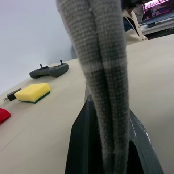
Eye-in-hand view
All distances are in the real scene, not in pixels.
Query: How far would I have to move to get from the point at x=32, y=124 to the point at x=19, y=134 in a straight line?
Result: 33 mm
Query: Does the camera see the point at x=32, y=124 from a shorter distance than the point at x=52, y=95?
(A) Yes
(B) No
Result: (A) Yes
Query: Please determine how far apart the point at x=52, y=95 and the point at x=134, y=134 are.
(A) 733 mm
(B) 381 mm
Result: (B) 381 mm
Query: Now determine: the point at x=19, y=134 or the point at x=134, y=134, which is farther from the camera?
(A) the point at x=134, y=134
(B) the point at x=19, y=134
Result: (B) the point at x=19, y=134
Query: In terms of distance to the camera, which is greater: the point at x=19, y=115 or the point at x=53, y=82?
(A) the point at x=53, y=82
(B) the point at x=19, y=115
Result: (A) the point at x=53, y=82
